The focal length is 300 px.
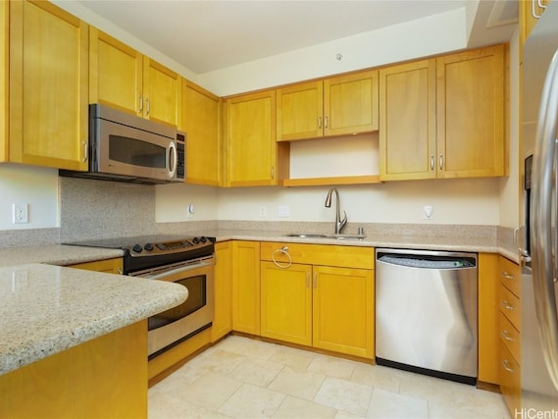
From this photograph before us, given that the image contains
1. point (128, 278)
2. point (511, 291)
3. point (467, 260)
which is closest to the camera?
point (128, 278)

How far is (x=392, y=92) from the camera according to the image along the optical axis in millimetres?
2305

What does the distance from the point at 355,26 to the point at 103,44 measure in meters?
1.82

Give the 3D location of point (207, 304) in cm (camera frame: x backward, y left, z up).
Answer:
(-231, 55, -74)

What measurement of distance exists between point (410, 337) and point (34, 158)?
248cm

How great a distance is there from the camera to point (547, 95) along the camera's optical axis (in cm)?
78

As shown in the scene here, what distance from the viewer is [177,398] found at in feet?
5.79

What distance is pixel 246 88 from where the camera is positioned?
9.46 feet

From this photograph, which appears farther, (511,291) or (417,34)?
(417,34)

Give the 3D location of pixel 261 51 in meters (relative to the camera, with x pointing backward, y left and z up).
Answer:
(-2.74, 0.16, 1.45)

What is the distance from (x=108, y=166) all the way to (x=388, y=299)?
2.02 m

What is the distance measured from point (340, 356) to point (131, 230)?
1.90m

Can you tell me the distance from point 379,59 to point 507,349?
7.01 ft

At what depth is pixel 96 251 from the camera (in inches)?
63.8

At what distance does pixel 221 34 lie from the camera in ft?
8.09

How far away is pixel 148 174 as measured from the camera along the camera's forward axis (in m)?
2.11

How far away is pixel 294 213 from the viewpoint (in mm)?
2977

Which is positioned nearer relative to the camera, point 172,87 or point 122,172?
point 122,172

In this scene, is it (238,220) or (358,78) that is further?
(238,220)

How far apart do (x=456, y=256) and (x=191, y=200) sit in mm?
2329

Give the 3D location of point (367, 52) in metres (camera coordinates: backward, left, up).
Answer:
(-2.40, -0.71, 1.27)

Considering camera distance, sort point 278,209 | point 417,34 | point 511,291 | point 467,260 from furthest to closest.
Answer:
point 278,209, point 417,34, point 467,260, point 511,291

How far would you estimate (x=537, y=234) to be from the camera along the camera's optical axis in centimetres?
82
